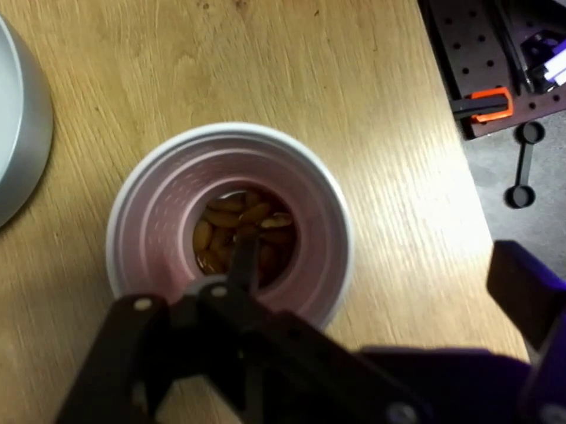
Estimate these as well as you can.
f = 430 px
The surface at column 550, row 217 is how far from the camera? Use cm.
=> Around 40.2 cm.
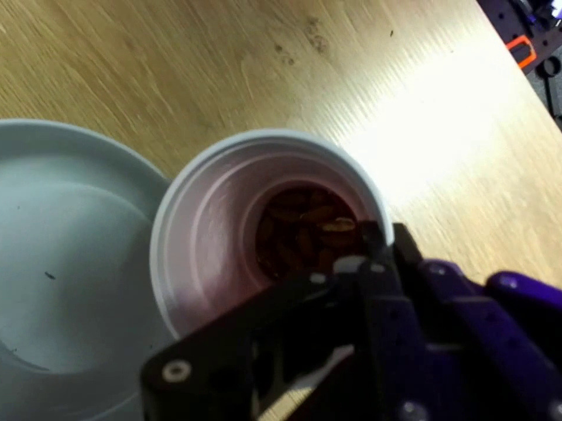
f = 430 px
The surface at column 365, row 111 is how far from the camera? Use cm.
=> Around 29.0 cm.
